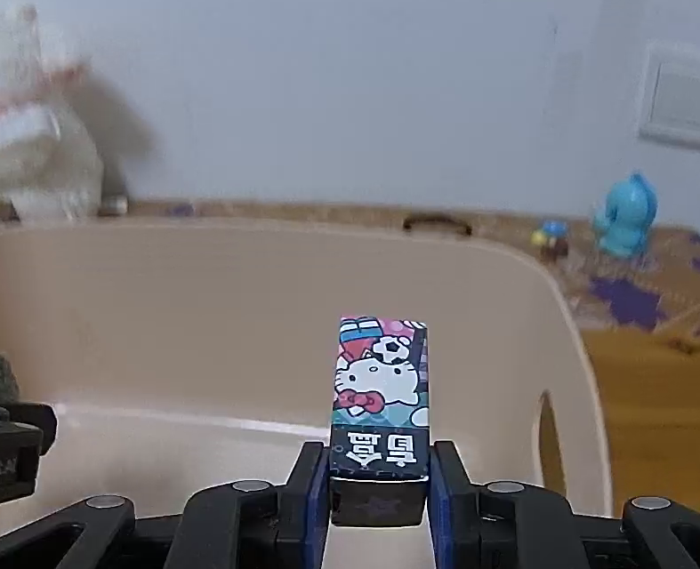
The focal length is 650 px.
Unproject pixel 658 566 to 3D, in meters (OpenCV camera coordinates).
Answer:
(0.038, 0.035, 0.070)

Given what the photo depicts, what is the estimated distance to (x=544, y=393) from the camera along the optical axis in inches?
9.98

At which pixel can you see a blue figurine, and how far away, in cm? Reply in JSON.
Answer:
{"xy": [629, 216], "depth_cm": 51.7}

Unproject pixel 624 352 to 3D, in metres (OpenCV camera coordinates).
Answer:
(0.184, 0.045, 0.417)

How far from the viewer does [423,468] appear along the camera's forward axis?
122mm

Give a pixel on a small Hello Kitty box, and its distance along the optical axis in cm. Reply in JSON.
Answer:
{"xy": [382, 412], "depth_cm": 13.4}

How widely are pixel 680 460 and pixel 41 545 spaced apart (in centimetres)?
34.3

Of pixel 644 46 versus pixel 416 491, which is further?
pixel 644 46

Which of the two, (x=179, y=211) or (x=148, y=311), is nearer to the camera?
(x=148, y=311)

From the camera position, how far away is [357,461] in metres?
0.124

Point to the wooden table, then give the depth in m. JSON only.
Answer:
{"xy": [695, 412], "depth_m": 0.361}

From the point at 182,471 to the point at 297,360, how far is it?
8.3 cm

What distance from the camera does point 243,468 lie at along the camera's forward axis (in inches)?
12.84

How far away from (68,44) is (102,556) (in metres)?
0.531

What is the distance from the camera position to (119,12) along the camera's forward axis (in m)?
0.560

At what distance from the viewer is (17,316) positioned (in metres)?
0.335

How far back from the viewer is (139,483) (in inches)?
12.46

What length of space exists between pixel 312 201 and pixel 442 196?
124 mm

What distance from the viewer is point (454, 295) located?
0.989 ft

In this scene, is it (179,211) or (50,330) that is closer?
(50,330)
